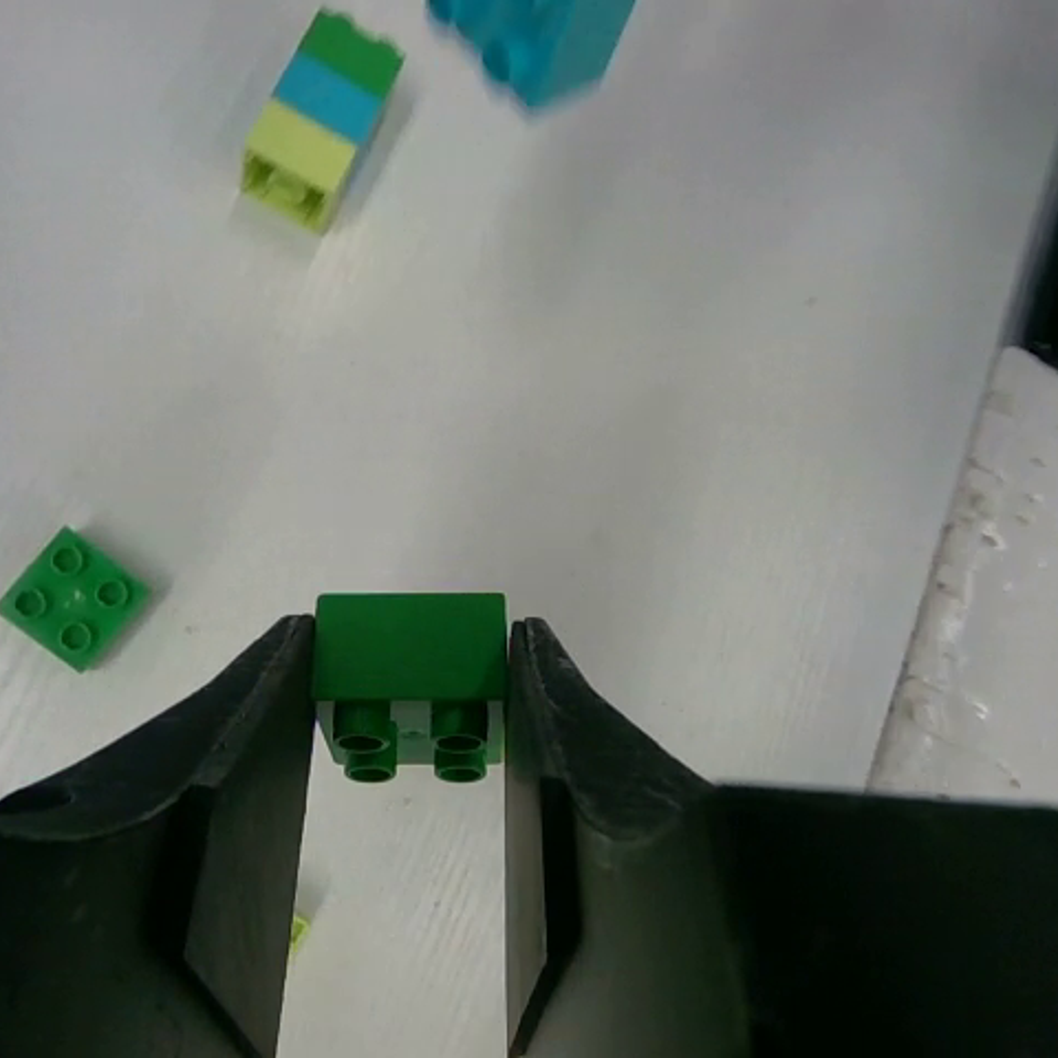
the dark green brick at (411, 673) is the destination; in depth from the camera, the lighter green brick at (71, 598) goes closer
If the robot picked up the dark green brick at (411, 673), it would carry it to the lighter green brick at (71, 598) by moving it to the left in the frame.
